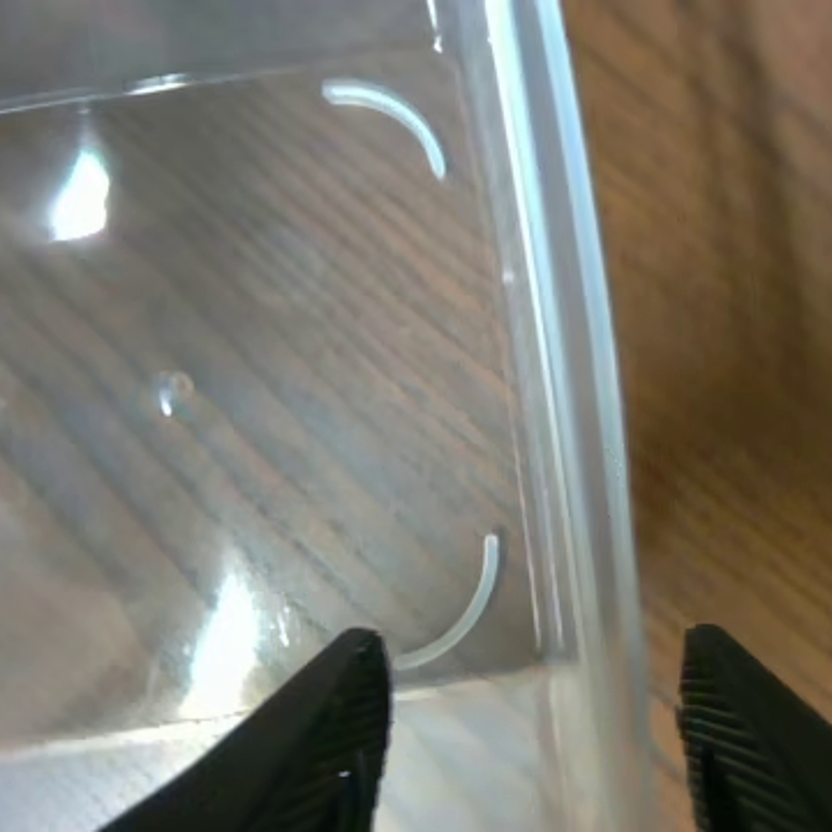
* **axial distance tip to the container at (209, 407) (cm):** 9.7
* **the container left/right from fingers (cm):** left: 7.8
